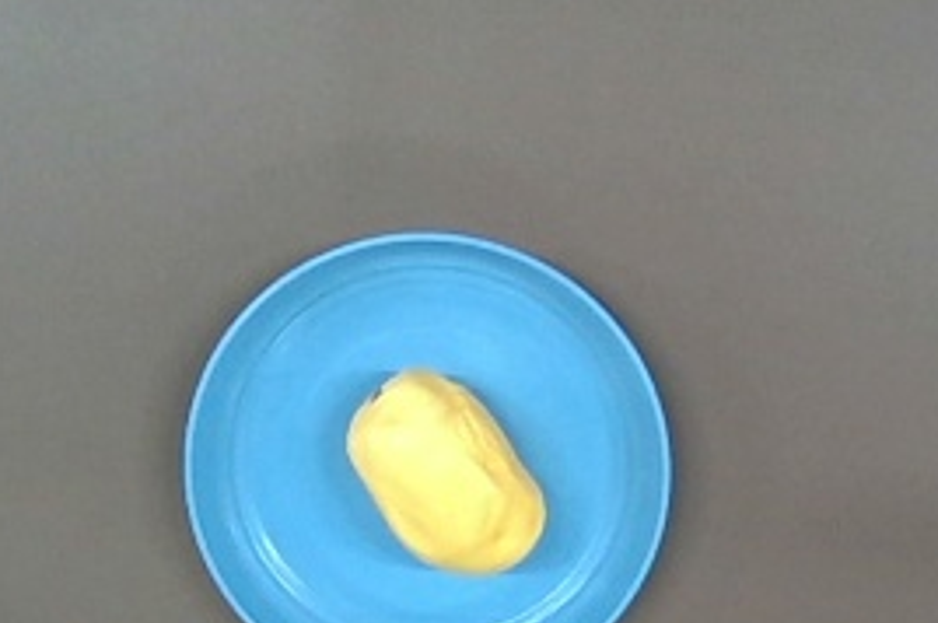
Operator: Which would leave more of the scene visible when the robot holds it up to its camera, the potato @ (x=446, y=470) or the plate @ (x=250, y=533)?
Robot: the potato
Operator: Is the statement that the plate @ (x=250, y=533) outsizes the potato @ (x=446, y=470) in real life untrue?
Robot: no
